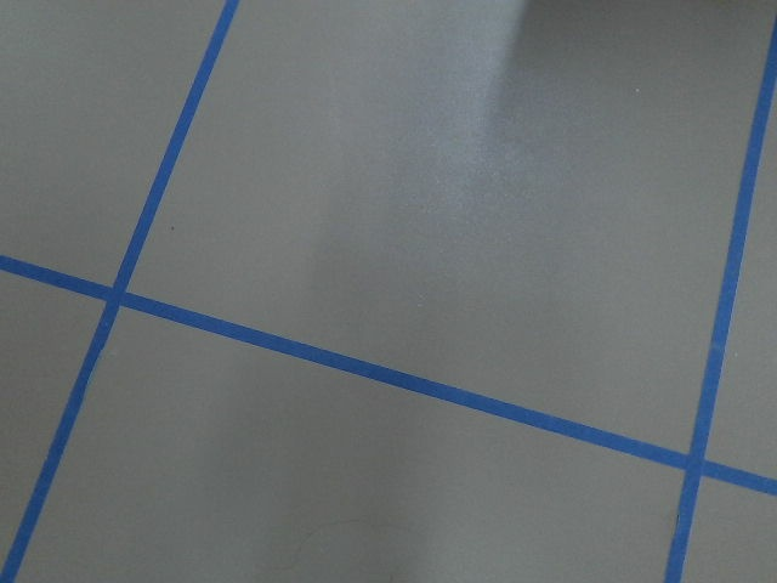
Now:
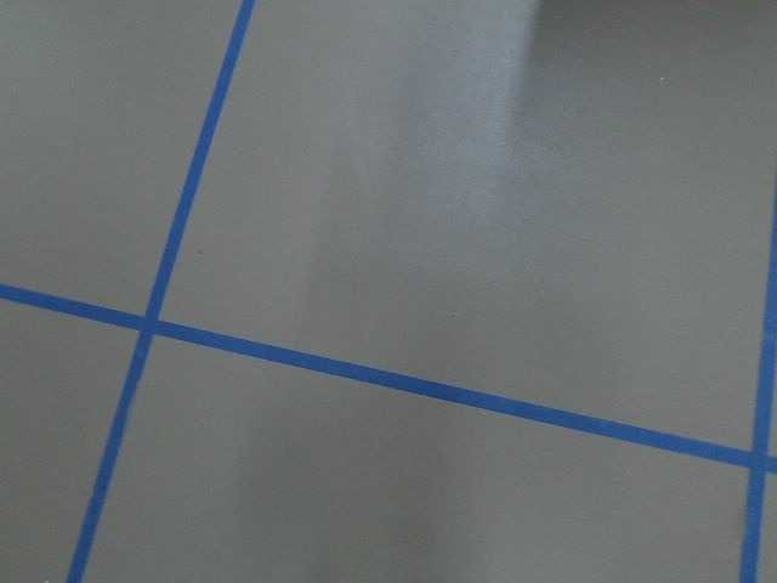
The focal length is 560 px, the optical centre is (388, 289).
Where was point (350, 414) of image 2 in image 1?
[309, 396]
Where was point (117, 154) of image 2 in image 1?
[94, 123]
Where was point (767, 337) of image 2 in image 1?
[713, 348]
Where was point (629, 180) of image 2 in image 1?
[596, 188]
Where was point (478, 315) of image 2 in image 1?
[441, 308]
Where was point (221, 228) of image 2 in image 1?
[195, 205]
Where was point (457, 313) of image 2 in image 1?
[420, 305]
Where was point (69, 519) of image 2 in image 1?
[25, 481]
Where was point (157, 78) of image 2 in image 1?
[140, 49]
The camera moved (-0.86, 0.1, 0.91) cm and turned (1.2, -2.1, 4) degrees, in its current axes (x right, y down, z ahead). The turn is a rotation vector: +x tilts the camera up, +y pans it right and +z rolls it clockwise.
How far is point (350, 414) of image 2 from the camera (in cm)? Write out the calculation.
In image 1: (309, 396)
Lens distortion: small
Without the rotation = (309, 396) rotated by (-1.2, 2.1, -4) degrees = (338, 412)
Shift in x = 338 - 350 = -12 px
Pixels from centre = 338 - 388 = -50 px
Depth = (focal length * move right - pixels from centre * move ahead) / shift = (560 * (-0.86) - (-50) * 0.91) / (-12) = (-481.6 - (-45.5)) / (-12) = -436.1 / (-12) = 36.3 cm
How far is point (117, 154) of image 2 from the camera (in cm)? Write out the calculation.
In image 1: (94, 123)
Lens distortion: small
Without the rotation = (94, 123) rotated by (-1.2, 2.1, -4) degrees = (111, 158)
Shift in x = 111 - 117 = -6 px, too small to triangulate
Depth by eye ~ 40.8 cm
